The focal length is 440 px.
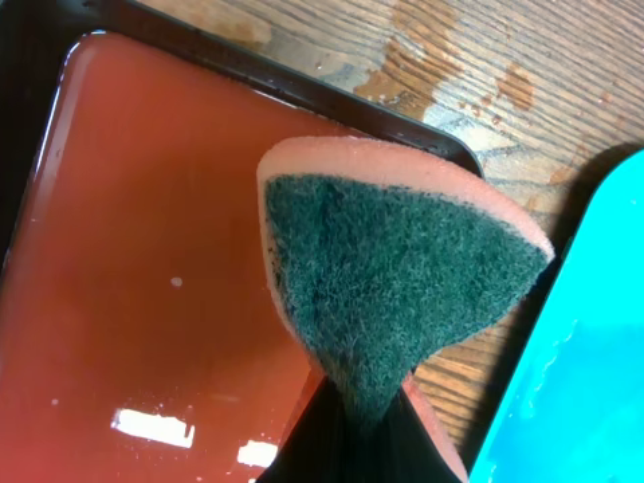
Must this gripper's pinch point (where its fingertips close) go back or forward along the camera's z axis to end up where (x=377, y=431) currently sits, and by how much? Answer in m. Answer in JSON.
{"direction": "back", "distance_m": 0.025}

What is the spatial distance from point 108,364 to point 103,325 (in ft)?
0.064

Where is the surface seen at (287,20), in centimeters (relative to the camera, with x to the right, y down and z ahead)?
(-1.5, -9.9, 19.7)

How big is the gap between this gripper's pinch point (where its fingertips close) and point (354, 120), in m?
0.136

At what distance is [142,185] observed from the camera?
20.1 centimetres

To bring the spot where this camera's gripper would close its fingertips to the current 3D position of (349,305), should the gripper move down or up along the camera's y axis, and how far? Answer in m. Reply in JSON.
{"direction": "up", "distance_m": 0.023}

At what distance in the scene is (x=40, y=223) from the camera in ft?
0.655

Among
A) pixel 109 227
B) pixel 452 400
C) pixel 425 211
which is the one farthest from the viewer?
pixel 452 400

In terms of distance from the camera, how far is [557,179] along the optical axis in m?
0.218

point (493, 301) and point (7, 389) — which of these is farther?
point (7, 389)

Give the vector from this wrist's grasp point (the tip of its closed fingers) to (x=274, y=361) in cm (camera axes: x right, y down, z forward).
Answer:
(-3.0, 2.6, 12.6)

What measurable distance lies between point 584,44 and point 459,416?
0.680ft

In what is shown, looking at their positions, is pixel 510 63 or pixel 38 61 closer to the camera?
pixel 38 61

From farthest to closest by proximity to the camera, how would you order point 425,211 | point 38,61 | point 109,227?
point 109,227 > point 38,61 > point 425,211

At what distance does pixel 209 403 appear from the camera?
0.223m

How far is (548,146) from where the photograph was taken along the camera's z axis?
0.706 ft

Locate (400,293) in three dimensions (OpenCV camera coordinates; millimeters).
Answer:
(14, 9, 74)

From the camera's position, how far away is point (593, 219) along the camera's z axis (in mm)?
217

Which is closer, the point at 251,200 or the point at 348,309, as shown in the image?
the point at 348,309

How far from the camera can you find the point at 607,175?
0.664 ft

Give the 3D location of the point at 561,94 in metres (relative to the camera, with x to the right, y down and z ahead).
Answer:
(0.122, -0.075, 0.211)

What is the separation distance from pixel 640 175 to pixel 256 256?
7.96 inches

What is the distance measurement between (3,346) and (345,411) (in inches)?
7.86

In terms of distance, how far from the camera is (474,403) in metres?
0.238

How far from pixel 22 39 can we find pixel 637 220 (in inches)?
11.46

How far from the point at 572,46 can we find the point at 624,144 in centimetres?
5.9

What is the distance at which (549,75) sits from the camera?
8.23 inches
